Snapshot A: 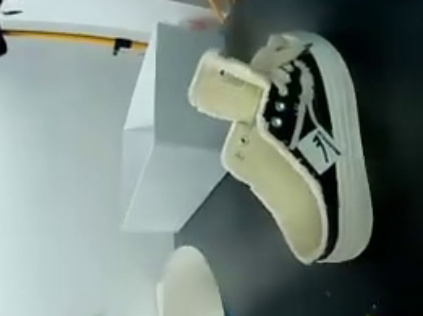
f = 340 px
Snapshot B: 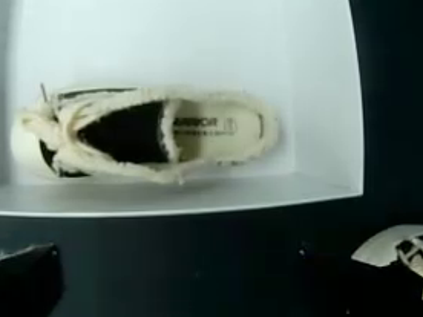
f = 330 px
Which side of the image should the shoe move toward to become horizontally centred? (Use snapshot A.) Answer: left
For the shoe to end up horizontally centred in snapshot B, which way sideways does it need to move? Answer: right
